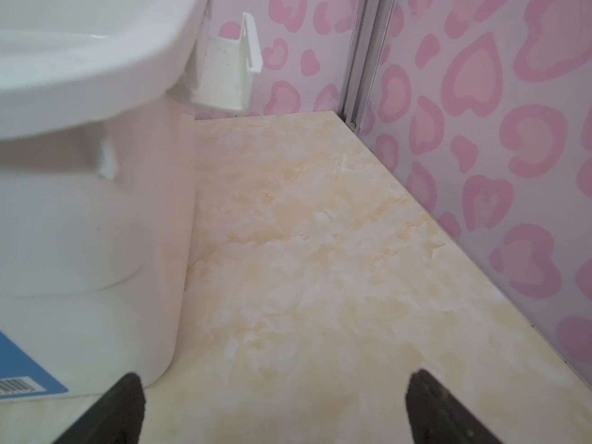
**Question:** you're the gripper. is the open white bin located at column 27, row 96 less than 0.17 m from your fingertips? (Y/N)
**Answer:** Y

